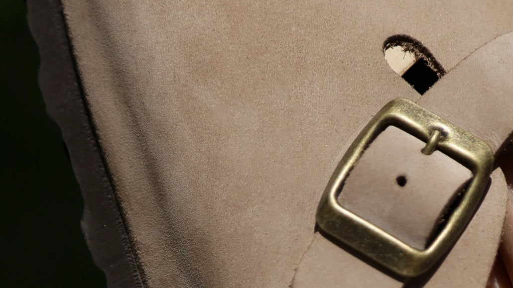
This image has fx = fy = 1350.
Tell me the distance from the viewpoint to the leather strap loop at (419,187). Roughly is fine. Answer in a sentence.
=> The estimated depth of the leather strap loop at (419,187) from the camera is 254 millimeters.
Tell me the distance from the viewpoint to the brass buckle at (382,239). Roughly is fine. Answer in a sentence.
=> The estimated depth of the brass buckle at (382,239) from the camera is 254 millimeters.
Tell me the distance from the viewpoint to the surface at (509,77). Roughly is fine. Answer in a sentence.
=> The estimated depth of the surface at (509,77) from the camera is 264 millimeters.
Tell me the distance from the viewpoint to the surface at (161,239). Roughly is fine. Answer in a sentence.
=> The estimated depth of the surface at (161,239) from the camera is 277 millimeters.
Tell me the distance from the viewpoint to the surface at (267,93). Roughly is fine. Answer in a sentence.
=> The estimated depth of the surface at (267,93) from the camera is 269 millimeters.
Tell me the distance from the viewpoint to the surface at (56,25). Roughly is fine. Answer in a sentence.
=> The estimated depth of the surface at (56,25) from the camera is 285 millimeters.
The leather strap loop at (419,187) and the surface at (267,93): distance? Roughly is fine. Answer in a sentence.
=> Going straight from the leather strap loop at (419,187) to the surface at (267,93) covers 39 millimeters.
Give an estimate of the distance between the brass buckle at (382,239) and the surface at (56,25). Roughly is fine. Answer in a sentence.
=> The brass buckle at (382,239) and the surface at (56,25) are 88 millimeters apart.
